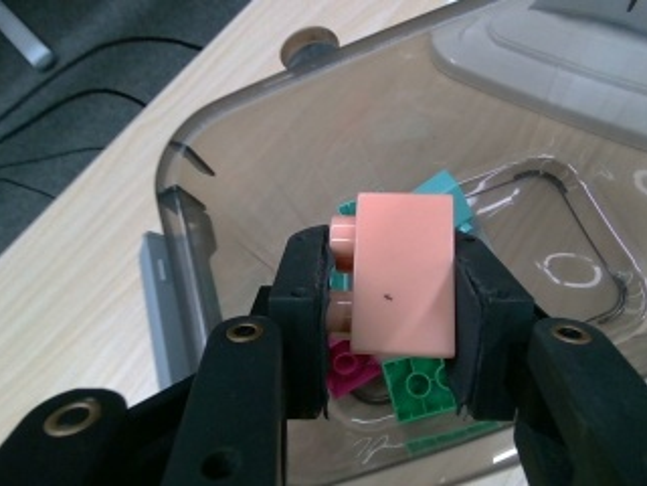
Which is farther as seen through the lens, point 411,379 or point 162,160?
point 411,379

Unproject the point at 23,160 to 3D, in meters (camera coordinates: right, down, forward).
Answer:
(-0.834, -0.228, 1.253)

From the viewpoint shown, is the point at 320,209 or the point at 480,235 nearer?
the point at 480,235

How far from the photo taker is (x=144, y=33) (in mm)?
1343

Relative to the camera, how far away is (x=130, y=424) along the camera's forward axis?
2.43 inches

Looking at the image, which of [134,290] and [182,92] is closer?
[134,290]

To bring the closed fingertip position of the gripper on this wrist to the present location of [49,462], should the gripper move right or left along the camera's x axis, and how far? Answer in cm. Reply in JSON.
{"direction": "left", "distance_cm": 4.6}

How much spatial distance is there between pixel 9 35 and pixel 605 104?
171.2 centimetres

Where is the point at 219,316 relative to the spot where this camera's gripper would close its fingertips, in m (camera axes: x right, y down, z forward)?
(-0.055, 0.021, 0.060)

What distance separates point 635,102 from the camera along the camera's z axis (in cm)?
27.1

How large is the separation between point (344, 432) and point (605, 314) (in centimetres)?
16.4

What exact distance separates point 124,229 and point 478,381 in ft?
1.036

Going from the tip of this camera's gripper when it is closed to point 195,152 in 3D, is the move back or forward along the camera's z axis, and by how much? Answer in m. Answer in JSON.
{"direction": "forward", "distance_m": 0.078}

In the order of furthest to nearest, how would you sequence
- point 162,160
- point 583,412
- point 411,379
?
point 411,379 > point 162,160 > point 583,412

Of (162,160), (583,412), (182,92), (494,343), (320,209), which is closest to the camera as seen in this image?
(583,412)

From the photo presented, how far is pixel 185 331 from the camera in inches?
6.38

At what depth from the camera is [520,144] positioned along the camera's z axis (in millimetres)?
291

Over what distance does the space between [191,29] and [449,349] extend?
1445mm

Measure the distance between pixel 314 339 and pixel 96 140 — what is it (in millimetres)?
1339

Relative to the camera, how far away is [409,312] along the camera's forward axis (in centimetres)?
9.1

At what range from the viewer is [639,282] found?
0.246 meters

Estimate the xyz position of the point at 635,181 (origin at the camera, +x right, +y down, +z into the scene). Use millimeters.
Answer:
(198, -39, 267)

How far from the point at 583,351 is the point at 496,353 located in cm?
1.5

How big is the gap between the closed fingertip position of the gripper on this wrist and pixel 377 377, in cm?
16.2

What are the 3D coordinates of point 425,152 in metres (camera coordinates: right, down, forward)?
(0.072, -0.063, 0.304)

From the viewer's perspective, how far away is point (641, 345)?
0.749ft

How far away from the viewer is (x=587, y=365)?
0.061m
